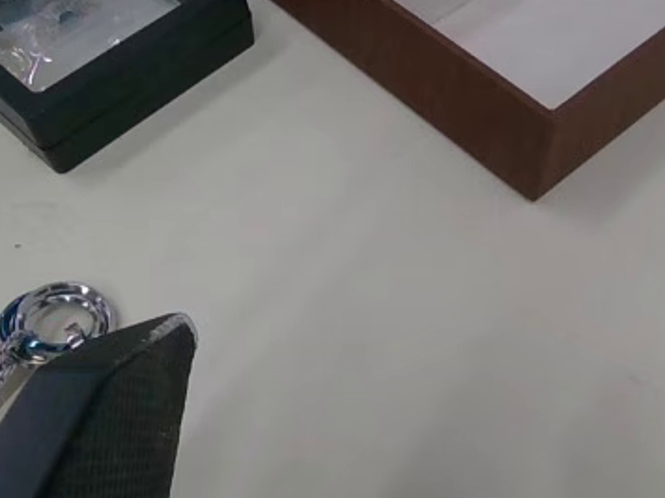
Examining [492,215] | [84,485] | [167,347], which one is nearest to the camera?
[84,485]

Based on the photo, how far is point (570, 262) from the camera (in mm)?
163

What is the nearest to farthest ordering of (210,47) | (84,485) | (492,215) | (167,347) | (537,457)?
(84,485)
(167,347)
(537,457)
(492,215)
(210,47)

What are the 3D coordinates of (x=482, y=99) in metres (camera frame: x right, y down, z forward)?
(0.034, -0.034, 0.165)

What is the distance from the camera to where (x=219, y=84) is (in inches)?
8.09

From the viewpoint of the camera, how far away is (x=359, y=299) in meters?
0.162

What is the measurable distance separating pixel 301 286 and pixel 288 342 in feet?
0.048

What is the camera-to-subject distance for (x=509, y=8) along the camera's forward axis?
0.677ft

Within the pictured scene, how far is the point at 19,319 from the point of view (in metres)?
0.163

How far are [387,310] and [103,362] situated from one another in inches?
3.51

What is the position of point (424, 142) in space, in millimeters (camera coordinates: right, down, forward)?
(24, -27, 187)

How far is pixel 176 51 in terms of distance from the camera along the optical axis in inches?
7.67

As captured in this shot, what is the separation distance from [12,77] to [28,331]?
0.067 m

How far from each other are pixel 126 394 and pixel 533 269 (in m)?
0.109

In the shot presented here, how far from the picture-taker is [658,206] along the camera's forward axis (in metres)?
0.170

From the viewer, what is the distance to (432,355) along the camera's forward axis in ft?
0.499

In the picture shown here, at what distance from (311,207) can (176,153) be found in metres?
0.040

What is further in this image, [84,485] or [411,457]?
[411,457]

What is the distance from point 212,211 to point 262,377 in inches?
1.88

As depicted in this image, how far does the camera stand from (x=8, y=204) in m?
0.186

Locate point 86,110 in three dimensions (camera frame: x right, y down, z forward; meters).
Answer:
(-0.061, -0.034, 0.186)

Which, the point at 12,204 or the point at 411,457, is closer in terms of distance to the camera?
the point at 411,457

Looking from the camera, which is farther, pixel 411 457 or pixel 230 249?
pixel 230 249
